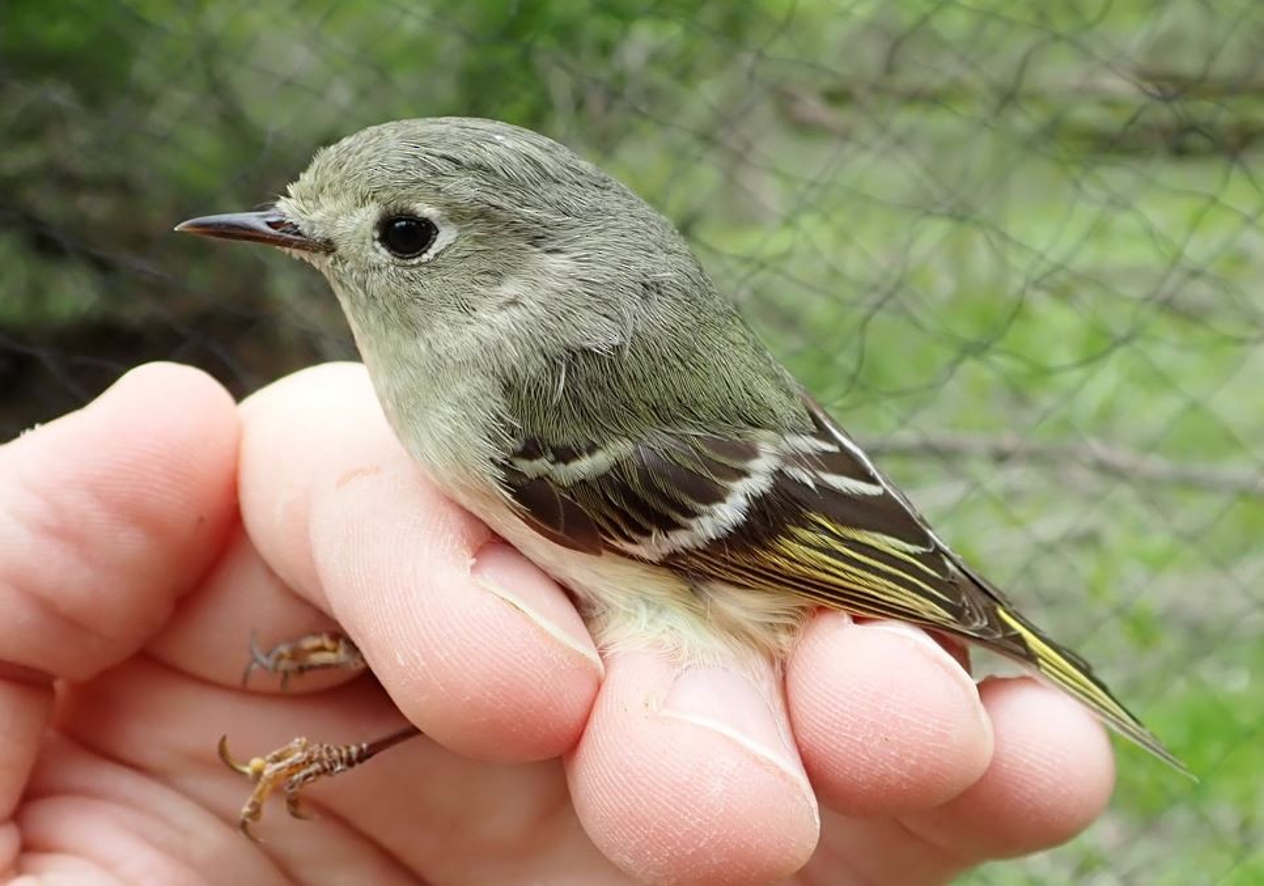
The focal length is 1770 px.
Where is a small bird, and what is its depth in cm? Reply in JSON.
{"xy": [609, 408], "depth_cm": 14.2}
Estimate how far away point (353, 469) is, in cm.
14.3
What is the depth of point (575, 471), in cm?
14.1
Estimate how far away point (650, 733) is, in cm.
12.9
